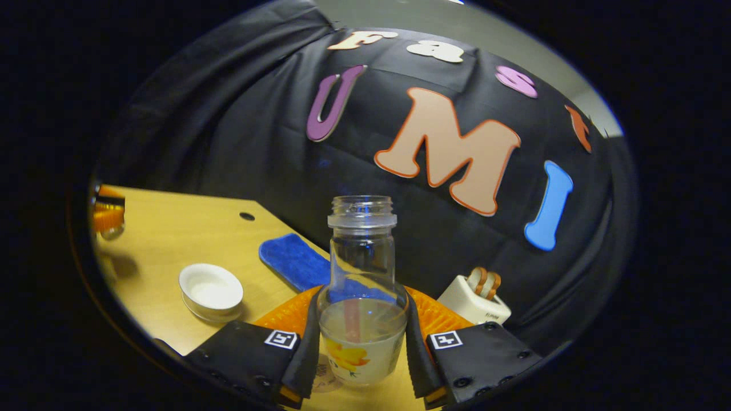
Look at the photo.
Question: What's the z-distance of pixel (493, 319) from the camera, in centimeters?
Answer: I'd estimate 20.9 cm.

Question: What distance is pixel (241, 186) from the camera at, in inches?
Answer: It's about 25.4 in away.

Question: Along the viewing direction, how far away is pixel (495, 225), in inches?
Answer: The camera is 16.0 in from pixel (495, 225).

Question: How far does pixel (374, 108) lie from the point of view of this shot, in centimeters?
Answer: Pixel (374, 108) sits about 48.7 cm away.

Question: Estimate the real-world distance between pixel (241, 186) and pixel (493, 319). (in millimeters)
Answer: About 947 mm, straight-line.

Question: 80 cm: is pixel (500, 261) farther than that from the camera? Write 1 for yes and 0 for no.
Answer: 0

